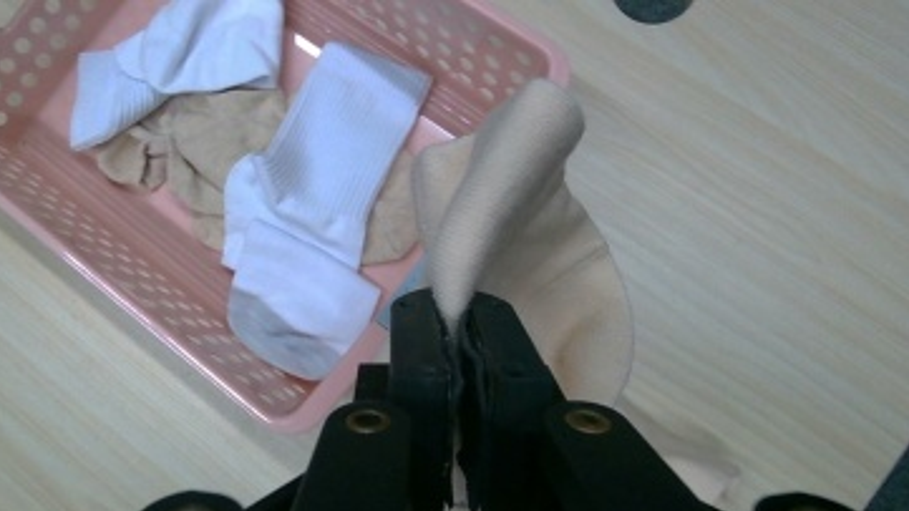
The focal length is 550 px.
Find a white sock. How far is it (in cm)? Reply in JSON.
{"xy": [205, 49], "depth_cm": 32.4}
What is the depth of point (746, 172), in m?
0.31
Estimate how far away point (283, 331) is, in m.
0.31
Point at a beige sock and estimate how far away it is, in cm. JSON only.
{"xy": [517, 247], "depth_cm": 14.0}
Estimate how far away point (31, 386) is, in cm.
33.9
